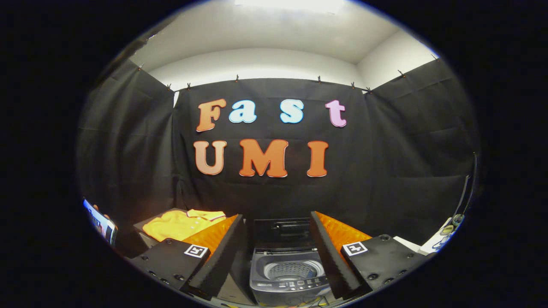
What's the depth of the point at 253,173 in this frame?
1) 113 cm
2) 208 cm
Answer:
1
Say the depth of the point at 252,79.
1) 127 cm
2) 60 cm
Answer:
1
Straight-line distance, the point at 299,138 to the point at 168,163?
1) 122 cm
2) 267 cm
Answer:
1
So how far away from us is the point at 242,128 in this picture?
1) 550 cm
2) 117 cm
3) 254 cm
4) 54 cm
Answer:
2
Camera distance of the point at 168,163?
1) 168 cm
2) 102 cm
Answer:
2
